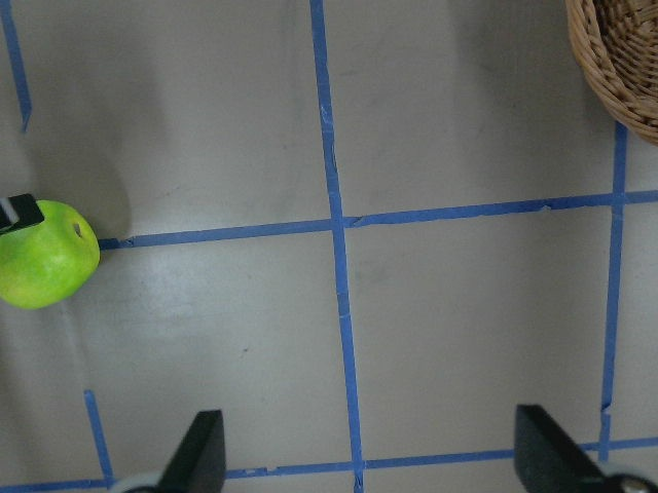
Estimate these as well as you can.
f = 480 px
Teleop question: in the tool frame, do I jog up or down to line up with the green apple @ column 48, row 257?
Up.

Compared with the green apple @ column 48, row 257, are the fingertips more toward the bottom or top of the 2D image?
Bottom.

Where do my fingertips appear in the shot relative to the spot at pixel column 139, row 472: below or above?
Above.

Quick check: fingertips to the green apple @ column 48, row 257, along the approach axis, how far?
19.0cm.

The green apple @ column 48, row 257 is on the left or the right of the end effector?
Left.

